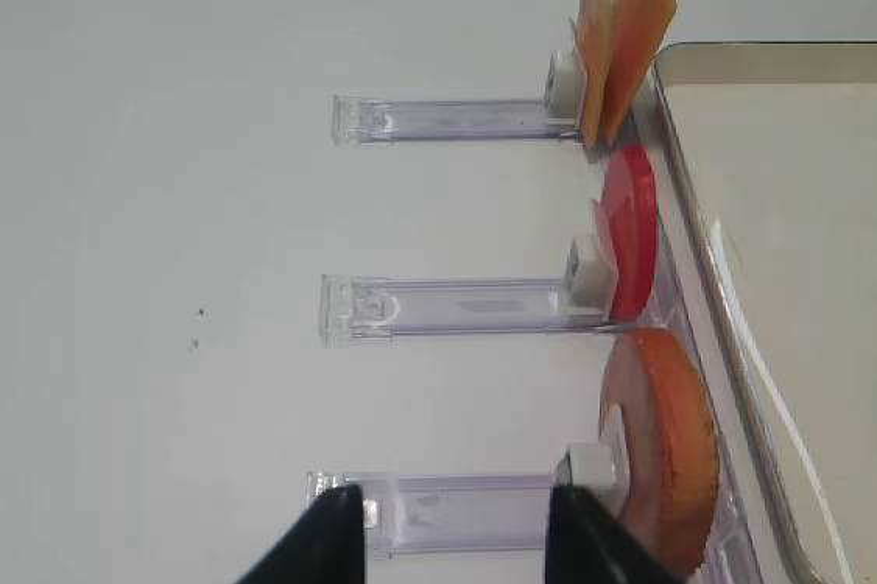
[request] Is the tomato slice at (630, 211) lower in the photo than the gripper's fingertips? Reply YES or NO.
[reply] NO.
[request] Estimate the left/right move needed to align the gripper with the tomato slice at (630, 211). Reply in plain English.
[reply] About 81 millimetres to the right.
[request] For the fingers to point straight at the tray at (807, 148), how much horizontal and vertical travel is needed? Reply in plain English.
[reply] Adjust 220 millimetres to the right and 7 millimetres up.
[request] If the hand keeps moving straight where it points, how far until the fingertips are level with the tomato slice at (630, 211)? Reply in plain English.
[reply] Close to 234 millimetres.
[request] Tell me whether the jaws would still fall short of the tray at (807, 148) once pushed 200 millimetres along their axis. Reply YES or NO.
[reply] YES
